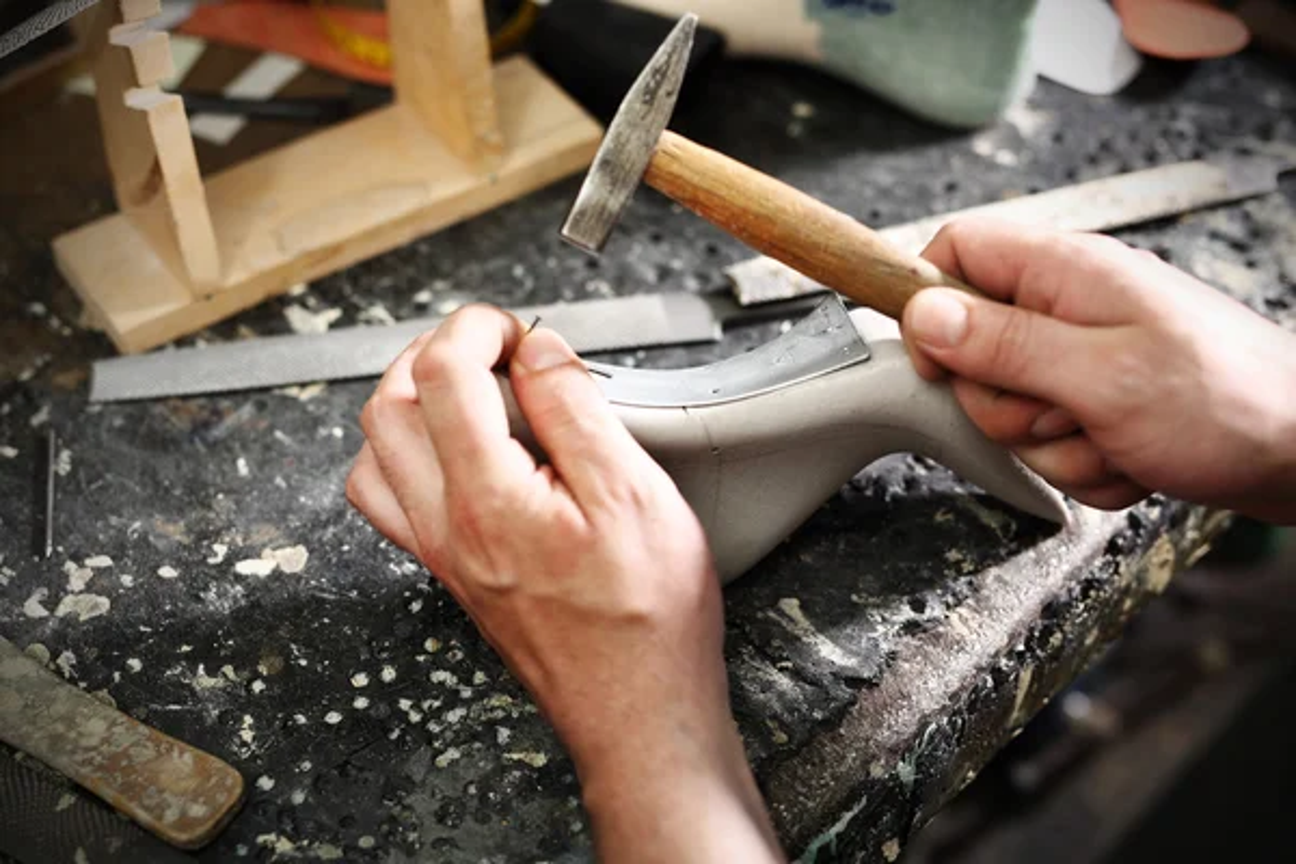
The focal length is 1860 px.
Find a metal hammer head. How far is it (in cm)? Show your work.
Pixel: (629, 141)
Opposite edges: (579, 247), (694, 16)
Size in the image = √((694 − 579)² + (247 − 16)²) = 258 px
Real size ≈ 10.4 cm
Distance from the camera = focal length × real size ÷ size in the image = 1860 × 10.4 ÷ 258 = 75.0 cm
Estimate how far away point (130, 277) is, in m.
0.95
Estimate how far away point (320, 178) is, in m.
1.01
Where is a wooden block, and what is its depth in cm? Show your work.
Pixel: (327, 210)
Opposite edges: (81, 297), (586, 115)
Size in the image = √((586 − 81)² + (297 − 115)²) = 537 px
Real size ≈ 28.8 cm
Distance from the camera = focal length × real size ÷ size in the image = 1860 × 28.8 ÷ 537 = 99.8 cm
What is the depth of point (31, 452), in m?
0.89
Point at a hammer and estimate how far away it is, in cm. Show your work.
Pixel: (735, 197)
Opposite edges: (610, 132), (977, 292)
Size in the image = √((977 − 610)² + (292 − 132)²) = 400 px
Real size ≈ 16.4 cm
Distance from the camera = focal length × real size ÷ size in the image = 1860 × 16.4 ÷ 400 = 76.3 cm
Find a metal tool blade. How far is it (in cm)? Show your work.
Pixel: (396, 338)
Opposite edges: (91, 383), (811, 299)
Size in the image = √((811 − 91)² + (383 − 299)²) = 725 px
Real size ≈ 36.1 cm
Distance from the camera = focal length × real size ÷ size in the image = 1860 × 36.1 ÷ 725 = 92.6 cm
